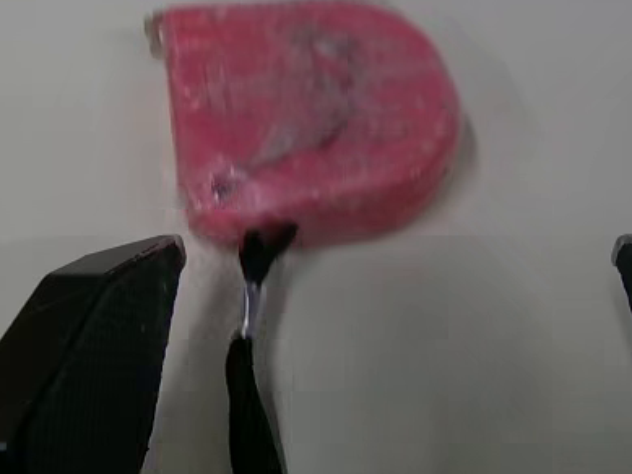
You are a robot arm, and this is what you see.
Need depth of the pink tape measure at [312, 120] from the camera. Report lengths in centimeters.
Roughly 11.9 cm.
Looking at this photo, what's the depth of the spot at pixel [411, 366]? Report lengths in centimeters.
10.7 cm.
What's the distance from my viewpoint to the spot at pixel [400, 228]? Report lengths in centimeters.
12.3 cm or so.
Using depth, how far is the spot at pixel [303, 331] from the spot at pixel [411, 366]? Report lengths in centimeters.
I get 1.9 cm.
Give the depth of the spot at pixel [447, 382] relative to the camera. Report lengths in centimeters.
Its depth is about 10.5 cm.
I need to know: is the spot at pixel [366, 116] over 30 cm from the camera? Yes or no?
No.
